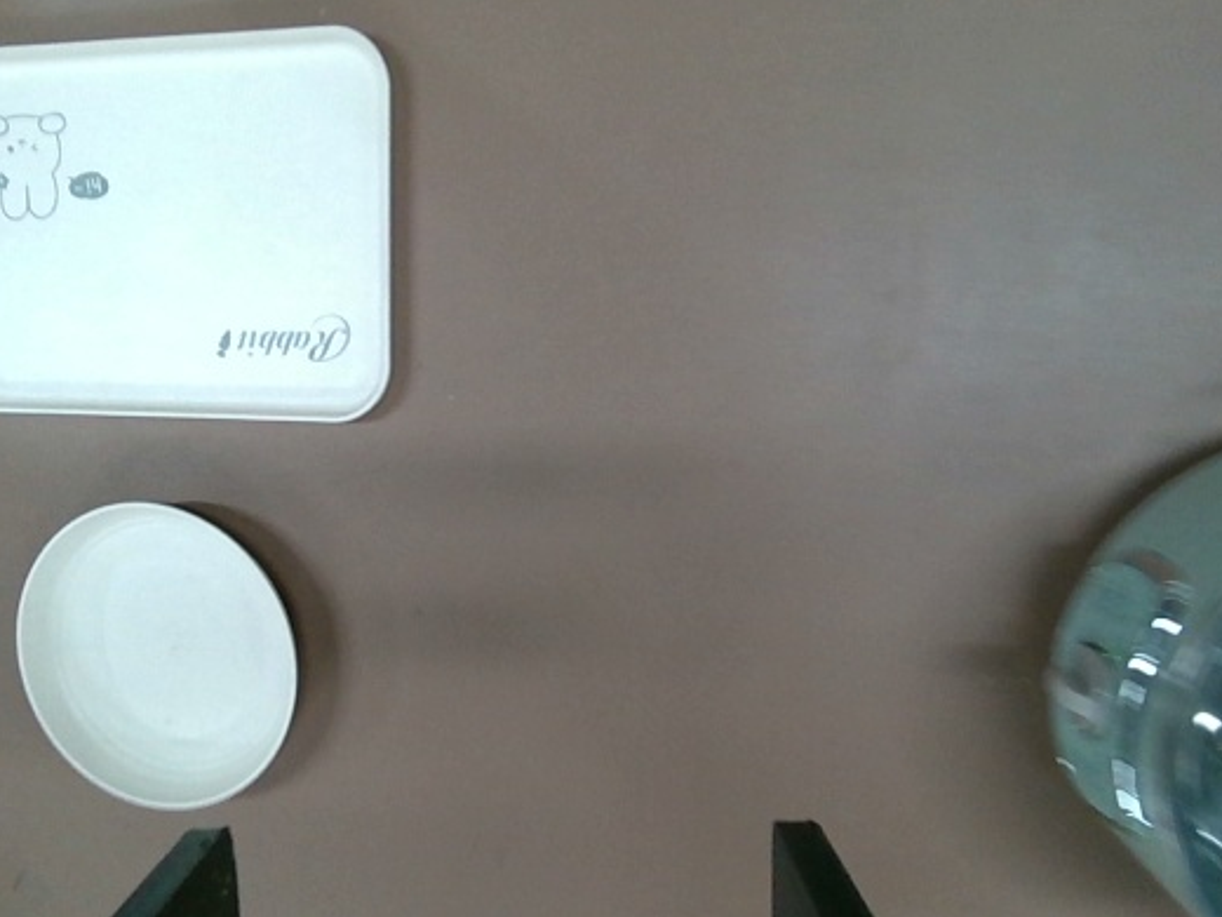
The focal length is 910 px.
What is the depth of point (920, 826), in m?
0.503
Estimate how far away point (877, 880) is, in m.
0.513
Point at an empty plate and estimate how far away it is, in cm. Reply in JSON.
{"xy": [156, 654], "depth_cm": 59.1}
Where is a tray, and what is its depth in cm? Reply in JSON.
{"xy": [168, 222], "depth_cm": 53.9}
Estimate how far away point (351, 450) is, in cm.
54.1
